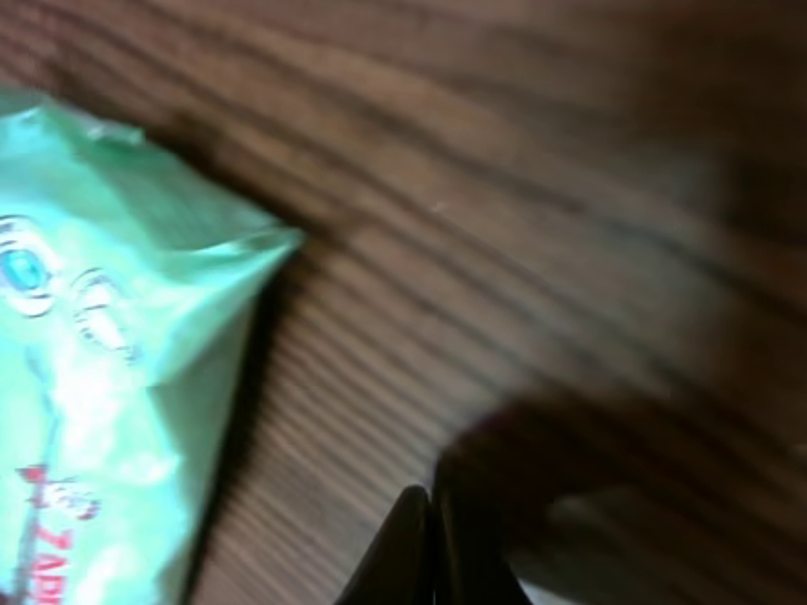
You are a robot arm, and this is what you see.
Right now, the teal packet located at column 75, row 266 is 6 centimetres from the gripper tips.
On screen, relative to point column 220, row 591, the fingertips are higher.
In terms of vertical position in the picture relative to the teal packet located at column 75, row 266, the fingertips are further down.
